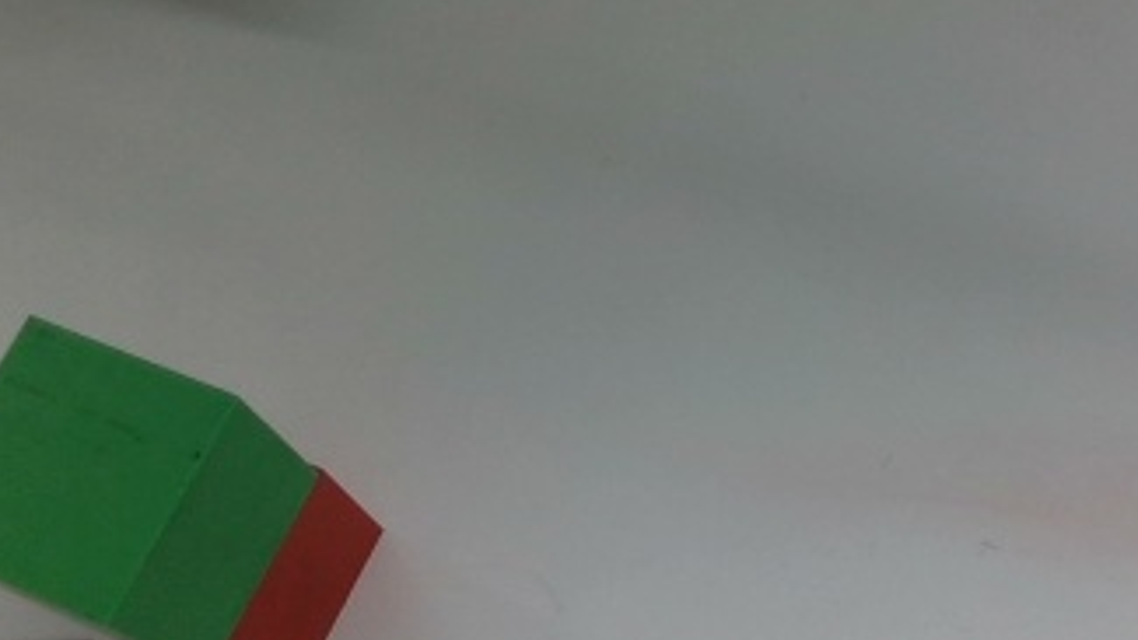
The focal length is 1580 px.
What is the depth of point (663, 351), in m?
0.423
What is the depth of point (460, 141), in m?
0.456
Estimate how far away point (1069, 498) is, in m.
0.396
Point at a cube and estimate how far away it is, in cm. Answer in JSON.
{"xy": [117, 491], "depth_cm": 30.7}
